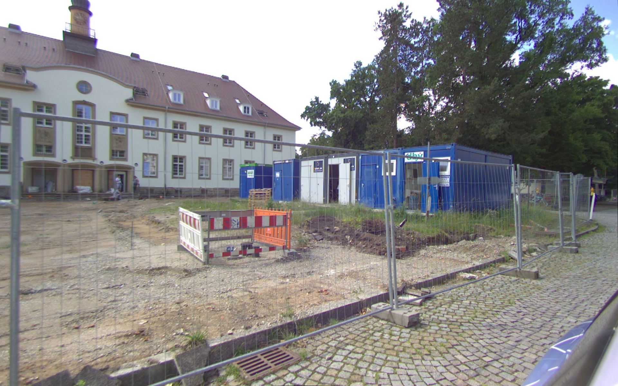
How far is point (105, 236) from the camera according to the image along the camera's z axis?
1119 centimetres

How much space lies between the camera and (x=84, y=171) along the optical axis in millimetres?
31279

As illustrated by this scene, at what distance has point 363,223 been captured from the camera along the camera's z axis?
10.5 metres

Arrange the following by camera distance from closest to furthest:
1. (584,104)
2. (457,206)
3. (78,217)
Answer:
1. (457,206)
2. (78,217)
3. (584,104)

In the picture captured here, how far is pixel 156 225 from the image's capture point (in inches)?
571

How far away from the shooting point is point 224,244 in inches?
371

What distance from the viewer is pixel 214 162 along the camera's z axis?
126 ft

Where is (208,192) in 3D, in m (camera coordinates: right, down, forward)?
(-11.52, 0.38, 38.09)

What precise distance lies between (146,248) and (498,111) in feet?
106

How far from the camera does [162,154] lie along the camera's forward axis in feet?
114

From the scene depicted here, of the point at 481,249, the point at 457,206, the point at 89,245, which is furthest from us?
the point at 457,206

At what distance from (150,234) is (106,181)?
24.6 metres

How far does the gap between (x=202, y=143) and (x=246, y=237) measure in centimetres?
3035

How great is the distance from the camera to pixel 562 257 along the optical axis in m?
7.26

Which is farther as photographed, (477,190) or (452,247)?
(477,190)

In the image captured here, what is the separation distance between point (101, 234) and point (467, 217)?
13369mm

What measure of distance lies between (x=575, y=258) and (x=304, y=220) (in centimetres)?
750

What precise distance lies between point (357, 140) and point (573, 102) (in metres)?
34.0

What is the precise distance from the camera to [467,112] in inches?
1290

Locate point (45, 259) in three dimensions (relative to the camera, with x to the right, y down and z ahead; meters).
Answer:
(-6.33, 1.65, 7.79)

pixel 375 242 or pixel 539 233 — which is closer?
pixel 375 242

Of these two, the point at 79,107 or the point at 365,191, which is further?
the point at 79,107

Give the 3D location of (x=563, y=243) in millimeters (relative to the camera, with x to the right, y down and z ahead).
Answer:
(6637, 1354, 8210)
